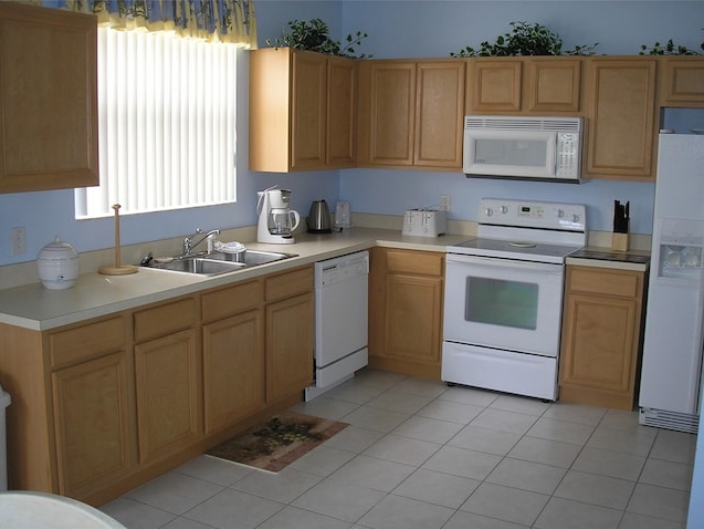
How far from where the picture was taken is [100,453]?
3306mm

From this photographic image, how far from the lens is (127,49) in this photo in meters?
3.98

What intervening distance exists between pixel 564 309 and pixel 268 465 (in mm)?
2025

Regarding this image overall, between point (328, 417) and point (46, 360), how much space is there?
1.91 meters

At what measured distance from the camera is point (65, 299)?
331 centimetres

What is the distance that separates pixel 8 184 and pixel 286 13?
8.75ft

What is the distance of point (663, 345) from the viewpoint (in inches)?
175

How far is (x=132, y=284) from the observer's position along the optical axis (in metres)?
3.62

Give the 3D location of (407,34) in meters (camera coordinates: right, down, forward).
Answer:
(0.39, -1.62, 5.65)

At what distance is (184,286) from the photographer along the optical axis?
3.64 meters

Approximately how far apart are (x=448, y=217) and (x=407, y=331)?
91 centimetres

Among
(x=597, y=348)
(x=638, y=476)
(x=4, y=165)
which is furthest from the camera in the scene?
(x=597, y=348)

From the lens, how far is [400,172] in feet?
19.0

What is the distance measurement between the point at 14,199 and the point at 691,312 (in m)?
3.45

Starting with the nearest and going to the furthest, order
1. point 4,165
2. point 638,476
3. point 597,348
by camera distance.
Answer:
point 4,165, point 638,476, point 597,348

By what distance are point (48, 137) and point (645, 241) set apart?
3556 millimetres

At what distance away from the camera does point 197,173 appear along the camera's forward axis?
4624 millimetres

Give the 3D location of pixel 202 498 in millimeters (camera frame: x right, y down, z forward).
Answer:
(-659, 1033, 3541)

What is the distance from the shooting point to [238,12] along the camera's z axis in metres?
4.62

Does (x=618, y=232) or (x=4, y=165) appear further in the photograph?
(x=618, y=232)

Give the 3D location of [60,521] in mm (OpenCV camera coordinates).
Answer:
(-527, 464, 1448)

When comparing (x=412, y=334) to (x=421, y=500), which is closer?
(x=421, y=500)

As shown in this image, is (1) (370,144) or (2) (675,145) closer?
(2) (675,145)
